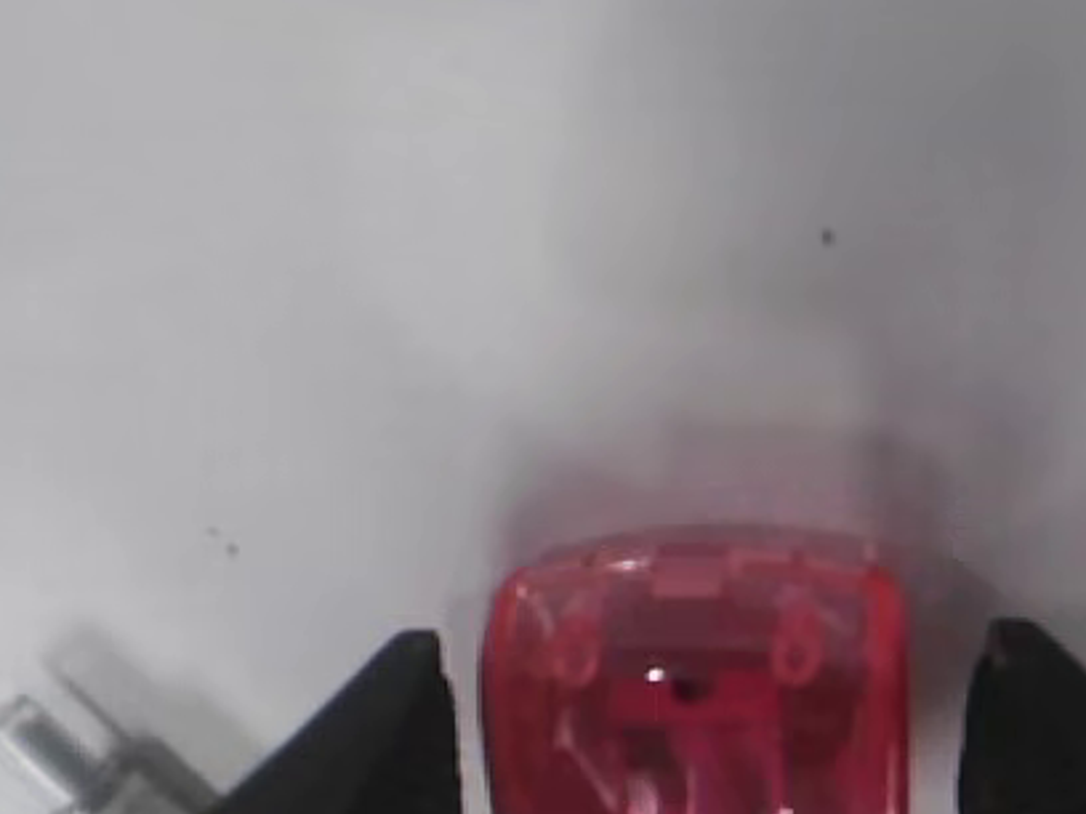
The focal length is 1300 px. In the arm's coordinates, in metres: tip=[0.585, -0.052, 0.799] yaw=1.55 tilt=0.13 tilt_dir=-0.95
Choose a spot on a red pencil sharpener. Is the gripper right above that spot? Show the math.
Red pencil sharpener: at (698, 780)
Spot straight below the gripper: (700, 662)
Gap right in the image ≈ 0.001 m
Gap up in the image ≈ -0.002 m
Image right, in the arm's axes = (cos(yaw), sin(yaw)) = (cos(1.55), sin(1.55)) = (0.021, 1.000)
Image up, in the arm's axes = (-sin(yaw), cos(yaw)) = (-1.000, 0.021)
Move = gap right × image right + gap up × image up = 0.001 × (0.021, 1.000) + (-0.002) × (-1.000, 0.021) = (0.002, 0.001) m
New position = tip + move = (0.585, -0.052) + (0.002, 0.001) = (0.587, -0.051) m
Distance to move = √(0.002² + 0.001²) = 0.002 m
Lined up (within 0.02 m)? 0.002 < 0.02, so yes
